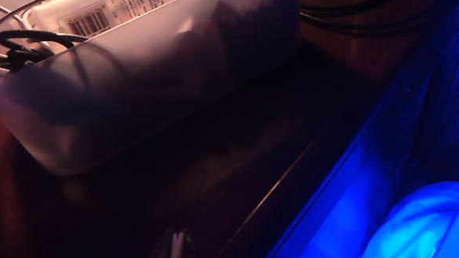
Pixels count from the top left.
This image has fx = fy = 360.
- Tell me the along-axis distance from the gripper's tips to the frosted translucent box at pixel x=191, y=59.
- The forward offset of the frosted translucent box at pixel x=191, y=59 from the gripper's fingertips along the approach axis is 147 mm.
